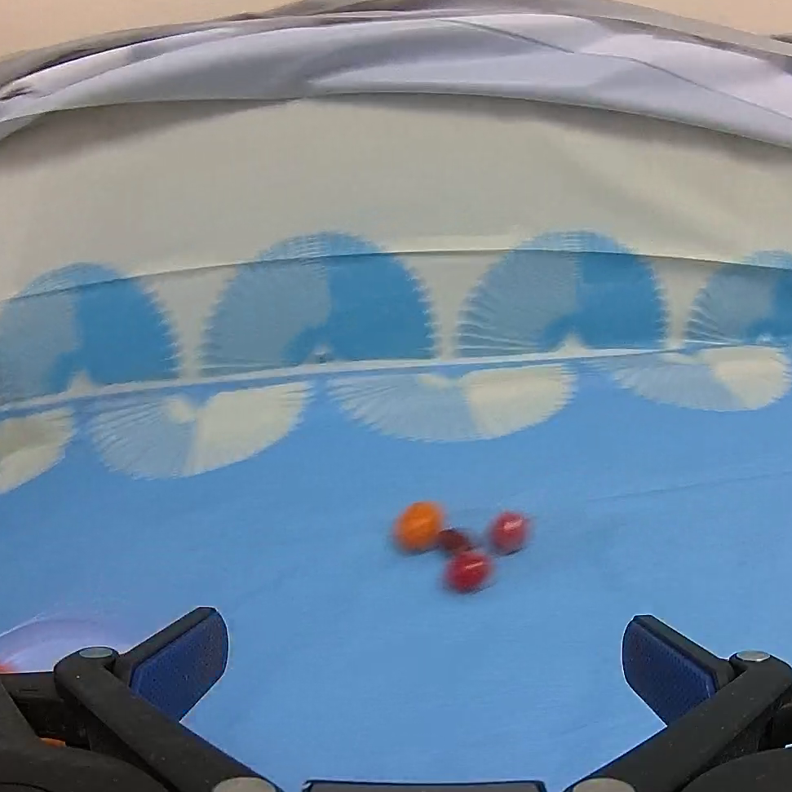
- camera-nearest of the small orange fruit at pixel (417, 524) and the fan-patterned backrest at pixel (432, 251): The small orange fruit
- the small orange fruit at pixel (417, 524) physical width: 3.9 centimetres
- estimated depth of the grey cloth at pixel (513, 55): 58.2 centimetres
